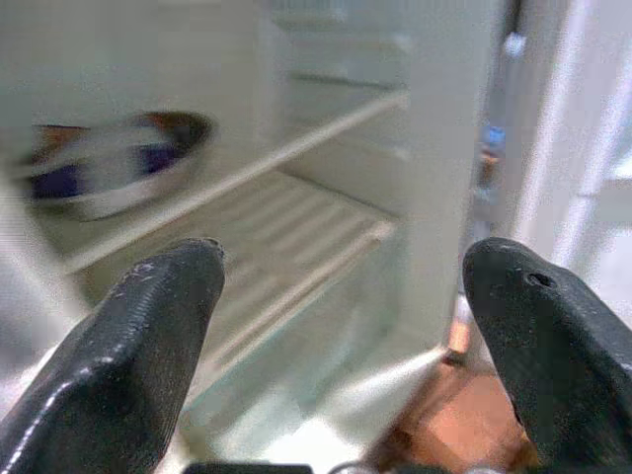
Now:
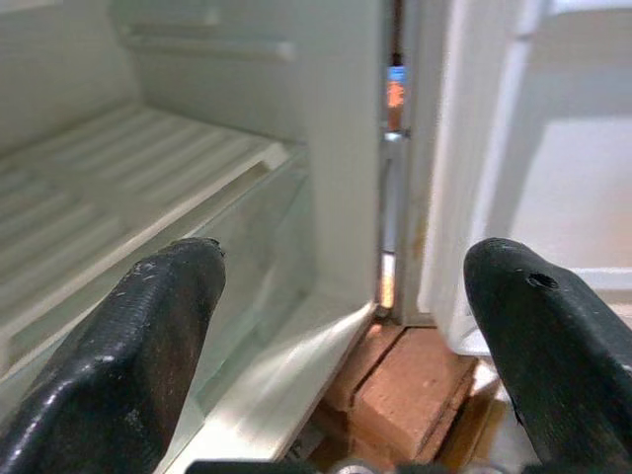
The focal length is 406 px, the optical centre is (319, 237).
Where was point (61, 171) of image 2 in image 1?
[227, 228]
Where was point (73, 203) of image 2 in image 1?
[241, 258]
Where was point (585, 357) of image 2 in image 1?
on the gripper
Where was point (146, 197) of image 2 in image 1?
[292, 259]
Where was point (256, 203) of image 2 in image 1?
[365, 265]
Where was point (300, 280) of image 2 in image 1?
[384, 321]
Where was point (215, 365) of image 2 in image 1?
[317, 384]
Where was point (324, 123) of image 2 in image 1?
[424, 208]
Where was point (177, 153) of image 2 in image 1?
[309, 222]
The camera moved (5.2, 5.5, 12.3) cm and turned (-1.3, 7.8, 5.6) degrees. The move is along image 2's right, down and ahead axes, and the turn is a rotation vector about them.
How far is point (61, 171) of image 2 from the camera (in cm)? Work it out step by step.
Same point in image 1: (227, 228)
Lens distortion: small
Without the rotation = (227, 228) rotated by (1.3, -7.8, -5.6) degrees = (166, 230)
Shift in x = 166 - 61 = 105 px
Pixels from centre = 166 - 319 = -153 px
Depth = (focal length * move right - pixels from centre * move ahead) / shift = (406 * 5.2 - (-153) * 12.3) / 105 = (2111.2 - (-1881.9)) / 105 = 3993.1 / 105 = 38.0 cm
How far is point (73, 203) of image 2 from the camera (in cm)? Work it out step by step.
Same point in image 1: (241, 258)
Lens distortion: small
Without the rotation = (241, 258) rotated by (1.3, -7.8, -5.6) degrees = (184, 260)
Shift in x = 184 - 73 = 111 px
Pixels from centre = 184 - 319 = -135 px
Depth = (focal length * move right - pixels from centre * move ahead) / shift = (406 * 5.2 - (-135) * 12.3) / 111 = (2111.2 - (-1660.5)) / 111 = 3771.7 / 111 = 34.0 cm
